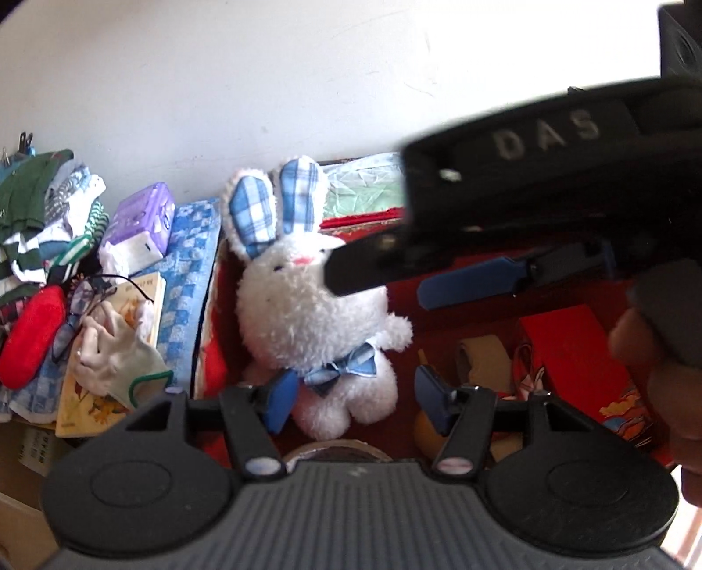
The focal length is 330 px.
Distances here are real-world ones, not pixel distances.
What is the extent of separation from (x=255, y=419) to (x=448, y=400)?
61mm

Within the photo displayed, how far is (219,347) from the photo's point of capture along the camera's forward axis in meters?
0.147

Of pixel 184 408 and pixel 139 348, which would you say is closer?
pixel 184 408

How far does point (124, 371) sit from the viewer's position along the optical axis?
247mm

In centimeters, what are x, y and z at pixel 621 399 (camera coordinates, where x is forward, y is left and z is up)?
(18.5, -20.3, -8.4)

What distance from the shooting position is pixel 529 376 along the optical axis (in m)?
0.212

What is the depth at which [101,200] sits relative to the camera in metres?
0.537

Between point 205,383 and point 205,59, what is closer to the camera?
point 205,383

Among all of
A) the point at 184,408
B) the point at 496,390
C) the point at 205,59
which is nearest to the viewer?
the point at 184,408

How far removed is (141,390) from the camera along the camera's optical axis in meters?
0.242

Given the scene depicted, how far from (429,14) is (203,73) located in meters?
0.407

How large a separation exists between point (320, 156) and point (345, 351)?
0.521m

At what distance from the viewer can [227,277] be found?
17.4 centimetres

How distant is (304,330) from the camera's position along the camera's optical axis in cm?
14.5

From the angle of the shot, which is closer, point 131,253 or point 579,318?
point 579,318

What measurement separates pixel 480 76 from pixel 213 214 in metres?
0.546

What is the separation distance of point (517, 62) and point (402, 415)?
0.653 metres

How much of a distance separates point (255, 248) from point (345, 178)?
1.276ft

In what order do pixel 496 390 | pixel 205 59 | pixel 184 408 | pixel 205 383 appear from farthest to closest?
pixel 205 59, pixel 496 390, pixel 205 383, pixel 184 408

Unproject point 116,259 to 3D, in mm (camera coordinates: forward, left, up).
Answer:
(353, 336, 44)

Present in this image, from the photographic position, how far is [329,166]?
0.551m

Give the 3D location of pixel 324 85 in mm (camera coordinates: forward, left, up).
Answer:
(488, 67, 361)

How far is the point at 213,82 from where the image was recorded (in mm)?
443
